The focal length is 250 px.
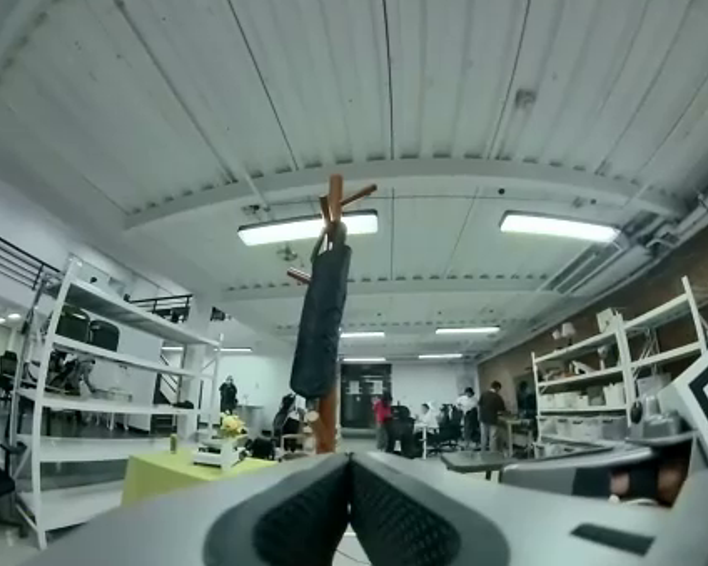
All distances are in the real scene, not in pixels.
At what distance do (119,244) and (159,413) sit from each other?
1.88 metres

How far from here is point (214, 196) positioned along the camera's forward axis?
189.3cm

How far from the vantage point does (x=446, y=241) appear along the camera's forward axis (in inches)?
104.88

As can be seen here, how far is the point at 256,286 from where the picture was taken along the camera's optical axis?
357.7 centimetres

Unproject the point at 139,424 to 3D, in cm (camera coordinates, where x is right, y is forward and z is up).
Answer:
(-389.0, 318.1, -237.9)

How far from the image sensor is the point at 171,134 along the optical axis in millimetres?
1442

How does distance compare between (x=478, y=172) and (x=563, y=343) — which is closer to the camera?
(x=478, y=172)

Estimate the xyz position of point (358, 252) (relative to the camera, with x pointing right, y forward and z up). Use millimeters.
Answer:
(48, 2892, 344)

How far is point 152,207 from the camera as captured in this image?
1991 millimetres

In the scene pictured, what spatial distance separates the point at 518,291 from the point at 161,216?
4.25 metres

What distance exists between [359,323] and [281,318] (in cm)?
151.7

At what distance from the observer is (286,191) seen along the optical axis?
1.80 metres

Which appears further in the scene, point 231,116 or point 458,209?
point 458,209

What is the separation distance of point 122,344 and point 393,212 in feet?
14.86

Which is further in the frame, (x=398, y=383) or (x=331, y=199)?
(x=398, y=383)

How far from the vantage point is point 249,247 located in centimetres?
271.9

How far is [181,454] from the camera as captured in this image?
1173 mm

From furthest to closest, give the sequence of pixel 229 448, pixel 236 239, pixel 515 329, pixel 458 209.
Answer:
1. pixel 515 329
2. pixel 236 239
3. pixel 458 209
4. pixel 229 448

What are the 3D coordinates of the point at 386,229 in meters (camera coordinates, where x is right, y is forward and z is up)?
(0.322, 2.528, 0.536)

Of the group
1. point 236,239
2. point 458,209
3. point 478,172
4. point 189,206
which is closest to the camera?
point 478,172

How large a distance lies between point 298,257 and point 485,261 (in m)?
2.21

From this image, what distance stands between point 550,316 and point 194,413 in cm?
576.7

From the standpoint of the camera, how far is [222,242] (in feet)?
8.55
